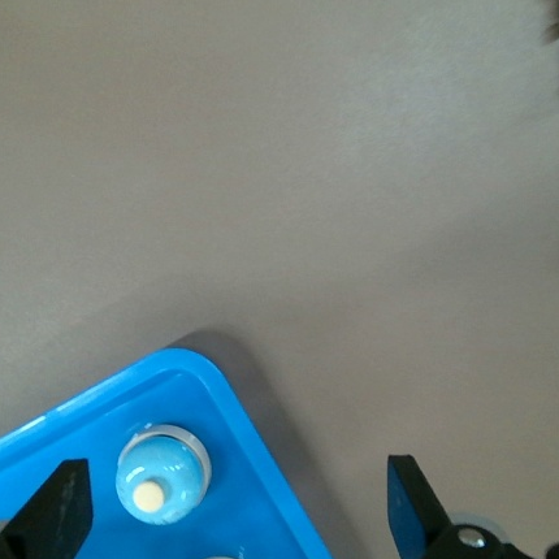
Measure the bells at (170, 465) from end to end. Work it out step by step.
True size: about 6.3 cm
Opposite edges: (126, 509), (197, 439)
Size in the image = sqrt((197 - 126)^2 + (509 - 439)^2) = 100 px
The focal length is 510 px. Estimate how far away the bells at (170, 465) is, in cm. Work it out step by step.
Depth = focal length * true size / size in the image = 510 * 6.3 / 100 = 32.1 cm
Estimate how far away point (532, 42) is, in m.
0.312
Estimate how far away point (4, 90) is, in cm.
34.1
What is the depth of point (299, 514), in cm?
32.8
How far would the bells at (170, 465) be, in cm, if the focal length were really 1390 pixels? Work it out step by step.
Depth = focal length * true size / size in the image = 1390 * 6.3 / 100 = 87.6 cm
